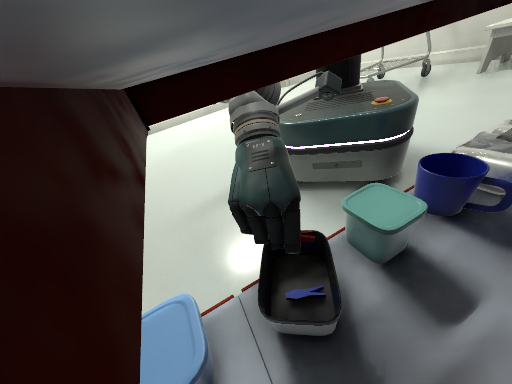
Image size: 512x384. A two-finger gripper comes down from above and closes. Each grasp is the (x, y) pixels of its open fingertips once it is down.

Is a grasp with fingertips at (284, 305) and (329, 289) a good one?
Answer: No

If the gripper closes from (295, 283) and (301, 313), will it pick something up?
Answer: Yes

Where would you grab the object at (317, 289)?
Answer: [[303, 284], [310, 308]]

